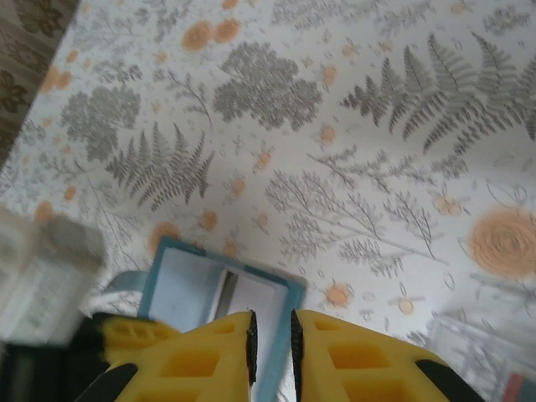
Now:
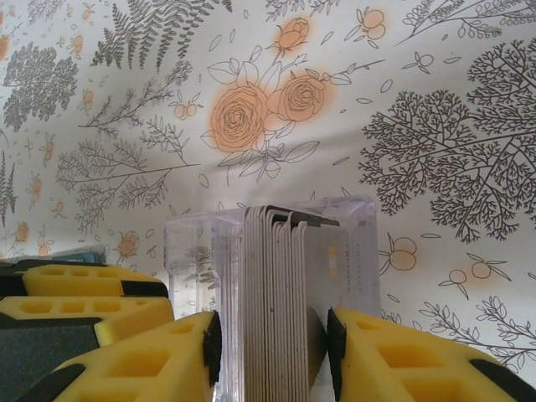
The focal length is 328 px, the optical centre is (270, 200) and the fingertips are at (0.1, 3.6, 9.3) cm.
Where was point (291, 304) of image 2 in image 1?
out of view
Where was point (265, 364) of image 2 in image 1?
out of view
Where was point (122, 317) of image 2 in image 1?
out of view
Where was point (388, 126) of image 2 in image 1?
out of view
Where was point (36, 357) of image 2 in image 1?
out of view
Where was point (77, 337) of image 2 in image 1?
out of view
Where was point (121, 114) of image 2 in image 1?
[366, 170]
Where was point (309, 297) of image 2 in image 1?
out of view
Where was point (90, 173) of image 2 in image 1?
[310, 207]
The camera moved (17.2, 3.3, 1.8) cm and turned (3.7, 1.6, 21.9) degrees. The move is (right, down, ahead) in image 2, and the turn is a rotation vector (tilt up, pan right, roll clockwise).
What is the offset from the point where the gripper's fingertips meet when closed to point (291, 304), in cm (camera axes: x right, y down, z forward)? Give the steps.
In image 1: out of view, so can't triangulate
Depth by eye ≈ 9.1 cm
Right of the camera = (x - centre x) × depth / focal length = (291 - 270) × 9.1 / 328 = 0.6 cm
Down from the camera = (y - centre y) × depth / focal length = (304 - 200) × 9.1 / 328 = 2.9 cm
From the fingertips = (right, down, depth) - fingertips = (0.6, 2.9, 9.1) - (0.1, 3.6, 9.3) = (0.5, -0.7, -0.2) cm
Between the fingers? yes
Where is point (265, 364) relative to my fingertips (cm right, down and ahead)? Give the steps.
In image 1: out of view, so can't triangulate
Depth by eye ≈ 9.1 cm
Right of the camera = (x - centre x) × depth / focal length = (265 - 270) × 9.1 / 328 = -0.1 cm
Down from the camera = (y - centre y) × depth / focal length = (364 - 200) × 9.1 / 328 = 4.5 cm
From the fingertips = (right, down, depth) - fingertips = (-0.1, 4.5, 9.1) - (0.1, 3.6, 9.3) = (-0.2, 0.9, -0.2) cm
Between the fingers? yes
